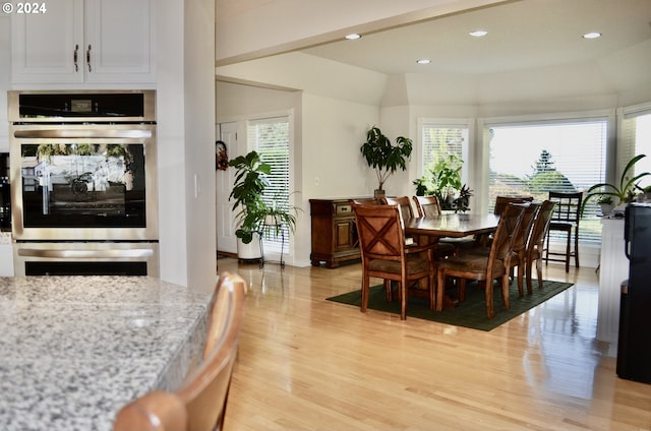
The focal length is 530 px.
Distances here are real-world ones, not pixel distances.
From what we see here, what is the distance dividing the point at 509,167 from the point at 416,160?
4.61 feet

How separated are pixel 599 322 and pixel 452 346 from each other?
3.49 ft

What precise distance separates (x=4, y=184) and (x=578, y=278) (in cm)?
596

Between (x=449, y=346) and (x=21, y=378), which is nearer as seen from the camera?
(x=21, y=378)

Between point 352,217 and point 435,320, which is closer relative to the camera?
point 435,320

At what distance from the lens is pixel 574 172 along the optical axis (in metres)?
7.41

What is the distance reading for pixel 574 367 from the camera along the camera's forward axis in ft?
10.9

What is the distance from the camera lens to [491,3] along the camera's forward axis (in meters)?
3.09

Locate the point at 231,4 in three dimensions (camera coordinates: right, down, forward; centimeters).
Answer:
(-78, -175, 436)

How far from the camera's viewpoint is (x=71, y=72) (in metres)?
2.83

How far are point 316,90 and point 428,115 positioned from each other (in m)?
2.07

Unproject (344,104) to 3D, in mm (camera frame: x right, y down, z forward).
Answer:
(270, -1598, 7559)

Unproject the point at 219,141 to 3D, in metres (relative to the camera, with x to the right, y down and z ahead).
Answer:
(-1.60, -1.11, 7.95)

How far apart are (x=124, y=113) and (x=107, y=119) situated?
10cm

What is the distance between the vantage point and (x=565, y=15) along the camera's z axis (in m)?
4.98

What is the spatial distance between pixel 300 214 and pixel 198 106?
4.02 meters

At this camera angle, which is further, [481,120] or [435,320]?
[481,120]

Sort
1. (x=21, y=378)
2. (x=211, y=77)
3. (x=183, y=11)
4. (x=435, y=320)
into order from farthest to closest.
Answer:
(x=435, y=320) > (x=211, y=77) > (x=183, y=11) > (x=21, y=378)

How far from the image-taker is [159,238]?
285cm

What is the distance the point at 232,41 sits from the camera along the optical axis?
4.69 m

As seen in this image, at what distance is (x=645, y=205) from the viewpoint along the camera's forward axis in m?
3.00

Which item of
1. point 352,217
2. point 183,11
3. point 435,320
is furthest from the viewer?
point 352,217

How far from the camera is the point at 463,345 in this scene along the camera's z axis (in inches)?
148
